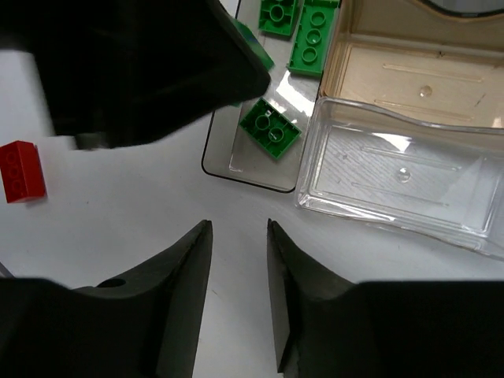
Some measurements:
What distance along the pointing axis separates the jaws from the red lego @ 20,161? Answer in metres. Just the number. 0.154
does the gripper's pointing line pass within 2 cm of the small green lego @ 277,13 no
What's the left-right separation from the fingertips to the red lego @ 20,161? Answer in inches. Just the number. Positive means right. -9.8
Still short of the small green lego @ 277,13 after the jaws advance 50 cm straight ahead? no
